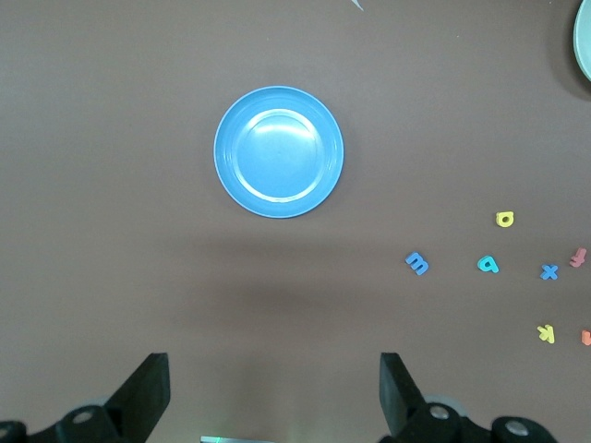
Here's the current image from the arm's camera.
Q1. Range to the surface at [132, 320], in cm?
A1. It's roughly 61.6 cm from the lens.

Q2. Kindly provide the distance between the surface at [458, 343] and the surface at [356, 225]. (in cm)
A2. Just about 27.7 cm.

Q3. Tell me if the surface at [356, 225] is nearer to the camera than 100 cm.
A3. yes

